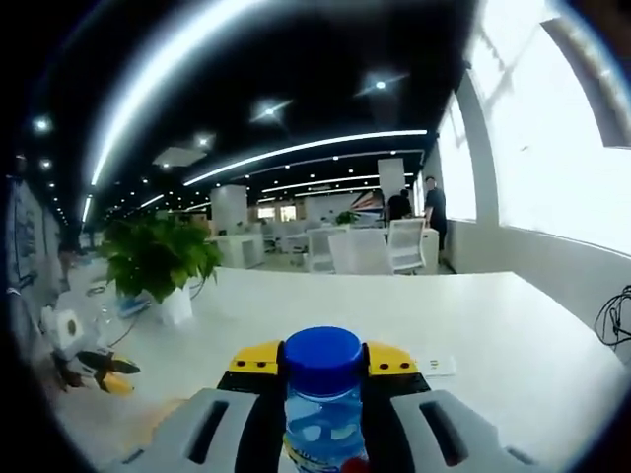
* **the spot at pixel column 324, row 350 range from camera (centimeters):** 9.0
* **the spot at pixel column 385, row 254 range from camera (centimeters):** 142.8
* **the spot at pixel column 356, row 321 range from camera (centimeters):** 50.4
